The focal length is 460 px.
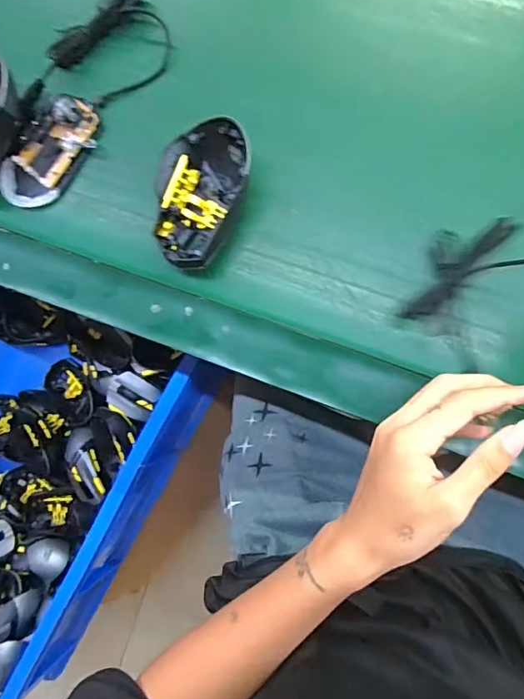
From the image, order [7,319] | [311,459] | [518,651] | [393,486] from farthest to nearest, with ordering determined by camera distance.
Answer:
[7,319], [311,459], [518,651], [393,486]

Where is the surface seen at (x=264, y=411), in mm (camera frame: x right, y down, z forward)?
(3, 72, 535)

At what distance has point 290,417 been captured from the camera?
0.52m

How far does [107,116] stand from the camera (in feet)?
1.44

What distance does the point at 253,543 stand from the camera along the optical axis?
450mm

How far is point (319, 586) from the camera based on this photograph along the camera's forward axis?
11.27 inches

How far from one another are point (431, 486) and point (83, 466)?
0.56 metres

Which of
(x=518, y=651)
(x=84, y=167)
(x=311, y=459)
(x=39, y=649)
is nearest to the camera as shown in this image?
(x=518, y=651)

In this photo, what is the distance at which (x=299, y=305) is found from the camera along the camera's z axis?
15.84 inches

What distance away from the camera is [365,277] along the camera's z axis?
39.0cm

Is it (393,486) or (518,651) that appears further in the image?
(518,651)

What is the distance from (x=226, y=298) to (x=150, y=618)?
1.03 meters

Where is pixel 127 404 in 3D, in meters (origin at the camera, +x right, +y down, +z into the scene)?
(-0.187, 0.077, 0.653)

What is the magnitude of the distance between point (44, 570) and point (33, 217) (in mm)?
522

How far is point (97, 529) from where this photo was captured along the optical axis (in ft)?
1.94

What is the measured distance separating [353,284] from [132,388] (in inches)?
15.22

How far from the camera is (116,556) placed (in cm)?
72.4

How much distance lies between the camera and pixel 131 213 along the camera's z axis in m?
0.44

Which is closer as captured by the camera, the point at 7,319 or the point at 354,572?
the point at 354,572

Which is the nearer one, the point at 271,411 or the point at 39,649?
the point at 271,411

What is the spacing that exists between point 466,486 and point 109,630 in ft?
3.71

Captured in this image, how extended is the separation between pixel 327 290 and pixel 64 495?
57.3 cm

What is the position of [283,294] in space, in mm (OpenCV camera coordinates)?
(19, -48, 406)
